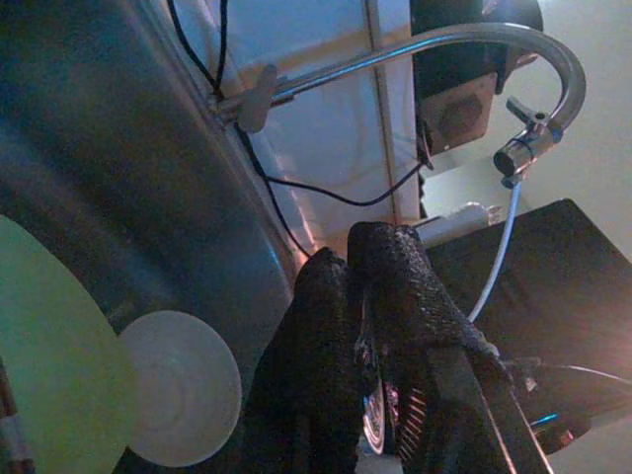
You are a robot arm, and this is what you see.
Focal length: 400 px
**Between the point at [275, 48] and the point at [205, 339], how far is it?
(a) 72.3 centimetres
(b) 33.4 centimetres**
b

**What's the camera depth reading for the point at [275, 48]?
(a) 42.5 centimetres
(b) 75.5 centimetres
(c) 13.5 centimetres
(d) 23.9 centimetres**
a

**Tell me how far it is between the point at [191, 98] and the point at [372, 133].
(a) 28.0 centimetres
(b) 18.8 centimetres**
a

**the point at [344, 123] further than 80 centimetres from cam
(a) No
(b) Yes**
a

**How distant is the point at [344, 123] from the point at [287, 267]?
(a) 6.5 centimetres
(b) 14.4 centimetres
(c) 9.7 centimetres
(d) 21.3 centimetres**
d

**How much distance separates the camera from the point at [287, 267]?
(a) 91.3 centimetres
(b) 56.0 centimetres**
b

